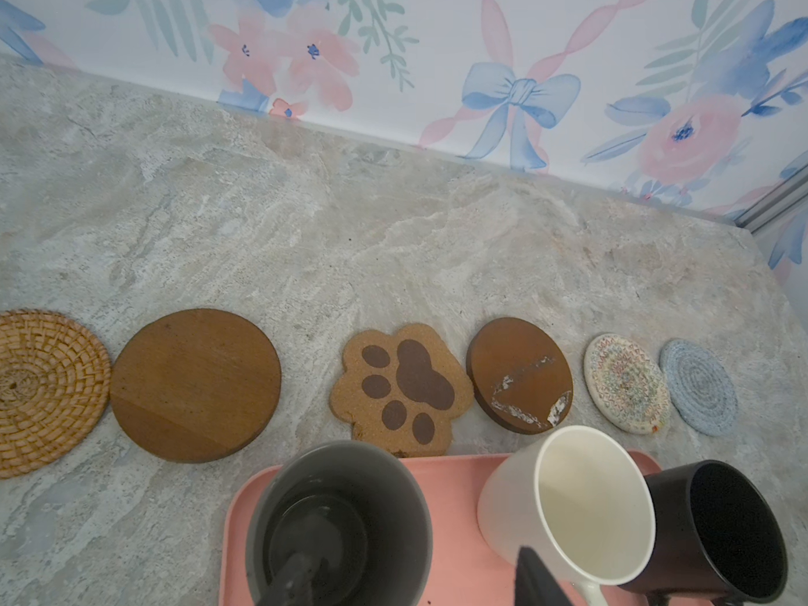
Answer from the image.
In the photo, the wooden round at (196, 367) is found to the left of the gripper.
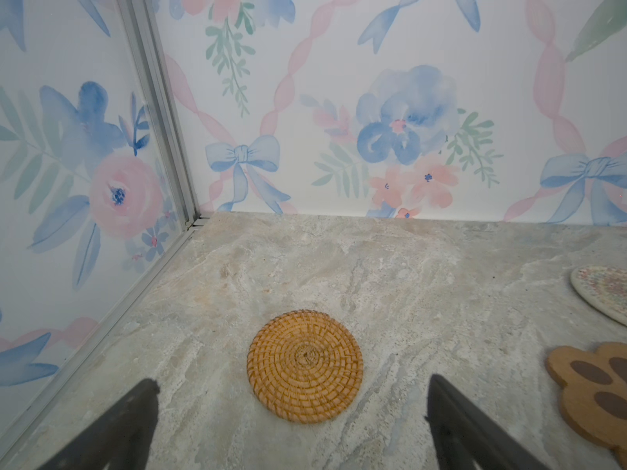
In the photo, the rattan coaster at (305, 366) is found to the right of the gripper.
